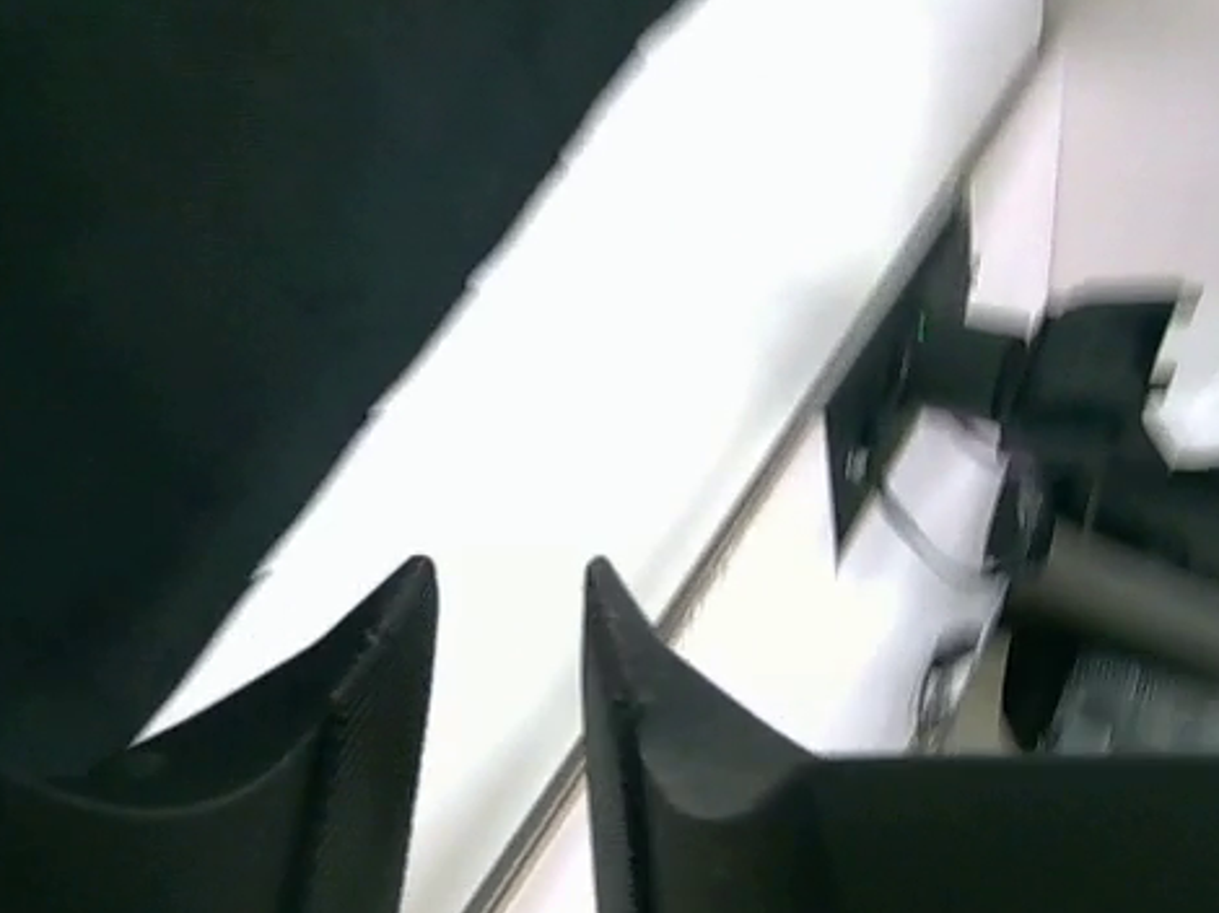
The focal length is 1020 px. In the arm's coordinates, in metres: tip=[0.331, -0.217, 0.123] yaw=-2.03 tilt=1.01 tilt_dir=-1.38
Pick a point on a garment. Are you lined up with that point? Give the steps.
Garment: at (125, 141)
Where the gripper would land if it went straight down: (153, 443)
Offset right in the image ≈ -0.001 m
Offset up in the image ≈ 0.058 m
Image right, in the arm's axes = (cos(yaw), sin(yaw)) = (cos(-2.03), sin(-2.03)) = (-0.443, -0.896)
Image up, in the arm's axes = (-sin(yaw), cos(yaw)) = (0.896, -0.443)
Move = offset right × image right + offset up × image up = -0.001 × (-0.443, -0.896) + 0.058 × (0.896, -0.443) = (0.052, -0.025) m
Target = tip + move = (0.331, -0.217) + (0.052, -0.025) = (0.383, -0.242) m
Length of the move = √(0.052² + (-0.025)²) = 0.058 m
Lined up (within 0.02 m)? 0.058 ≥ 0.02, so no
